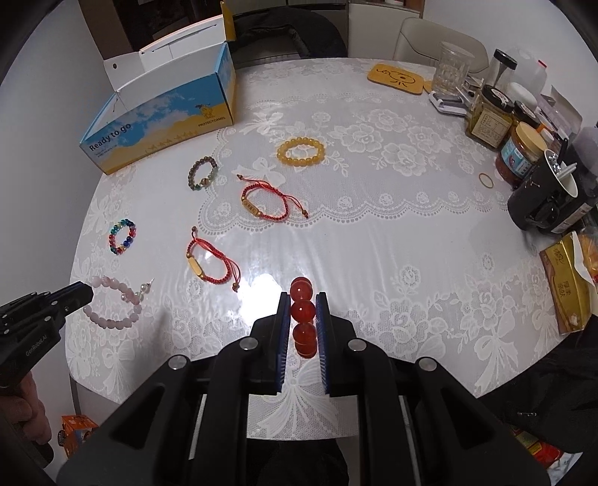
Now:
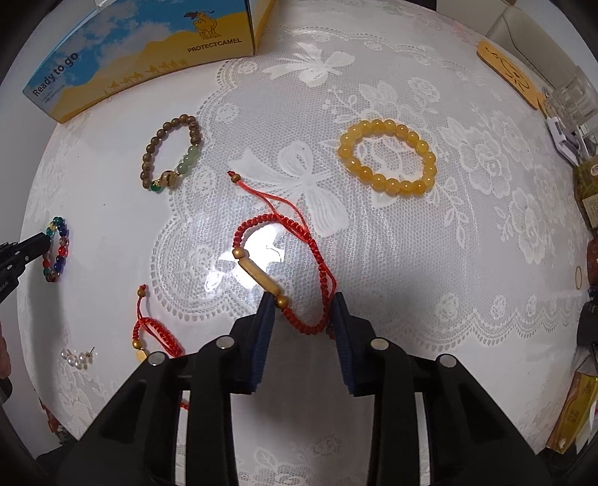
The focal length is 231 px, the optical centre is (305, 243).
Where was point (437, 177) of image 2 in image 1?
[326, 153]
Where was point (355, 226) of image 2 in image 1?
[288, 180]
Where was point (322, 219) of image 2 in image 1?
[275, 181]
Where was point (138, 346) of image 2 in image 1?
[190, 256]
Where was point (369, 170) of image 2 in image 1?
[290, 158]
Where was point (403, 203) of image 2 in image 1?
[310, 167]
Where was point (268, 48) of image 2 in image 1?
[239, 119]
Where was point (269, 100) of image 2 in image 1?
[244, 144]
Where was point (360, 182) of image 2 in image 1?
[288, 165]
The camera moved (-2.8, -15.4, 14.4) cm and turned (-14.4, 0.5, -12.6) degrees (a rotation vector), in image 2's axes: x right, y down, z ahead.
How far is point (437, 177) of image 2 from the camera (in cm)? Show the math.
In image 1: (326, 153)
Lens distortion: too large to triangulate
Estimated depth ≈ 14.4 cm
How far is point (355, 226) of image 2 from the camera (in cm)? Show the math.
In image 1: (288, 180)
Lens distortion: small
Corrected for the turn = (288, 180) rotated by (14.4, -0.5, 12.6) degrees = (307, 109)
Parallax in y = 109 - 226 = -117 px
Pixels from centre = 109 - 243 = -134 px
Depth = (focal length * move down - pixels from centre * move ahead) / parallax = (231 * (-15.4) - (-134) * 14.4) / (-117) = (-3557.4 - (-1929.6)) / (-117) = -1627.8 / (-117) = 13.9 cm
